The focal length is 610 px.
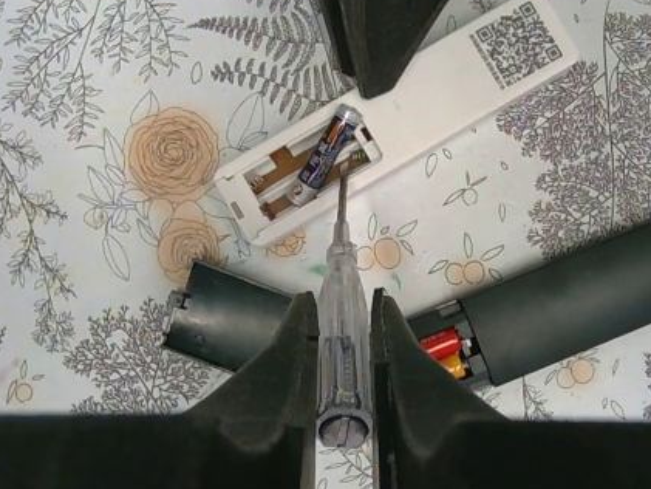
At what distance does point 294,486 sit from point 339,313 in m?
0.063

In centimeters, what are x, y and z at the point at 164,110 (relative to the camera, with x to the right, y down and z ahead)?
(-6.7, -5.6, 25.7)

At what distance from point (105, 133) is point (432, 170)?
13.8cm

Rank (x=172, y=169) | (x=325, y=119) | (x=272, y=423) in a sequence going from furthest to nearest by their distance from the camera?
(x=172, y=169) → (x=325, y=119) → (x=272, y=423)

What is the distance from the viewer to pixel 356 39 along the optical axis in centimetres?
20.8

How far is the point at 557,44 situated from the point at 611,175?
60 millimetres

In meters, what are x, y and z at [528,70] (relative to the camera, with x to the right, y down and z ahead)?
(0.078, -0.067, 0.229)

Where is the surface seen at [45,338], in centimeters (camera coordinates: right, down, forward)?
(-11.6, 3.9, 25.9)

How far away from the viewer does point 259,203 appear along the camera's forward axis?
23.6 cm

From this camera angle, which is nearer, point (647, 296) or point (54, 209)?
point (647, 296)

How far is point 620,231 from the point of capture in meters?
0.247

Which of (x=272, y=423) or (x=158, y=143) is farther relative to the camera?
(x=158, y=143)

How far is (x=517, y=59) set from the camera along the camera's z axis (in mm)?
229

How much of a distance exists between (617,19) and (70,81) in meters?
0.233

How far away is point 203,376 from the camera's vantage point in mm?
255

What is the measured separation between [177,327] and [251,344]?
0.104 ft

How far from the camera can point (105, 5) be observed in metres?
0.259

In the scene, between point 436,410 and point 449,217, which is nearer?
point 436,410

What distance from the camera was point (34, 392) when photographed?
25.9 centimetres

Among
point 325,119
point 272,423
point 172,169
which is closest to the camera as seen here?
point 272,423

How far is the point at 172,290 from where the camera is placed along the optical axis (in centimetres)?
25.6

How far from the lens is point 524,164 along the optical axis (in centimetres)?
25.0

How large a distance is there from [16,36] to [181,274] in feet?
0.406
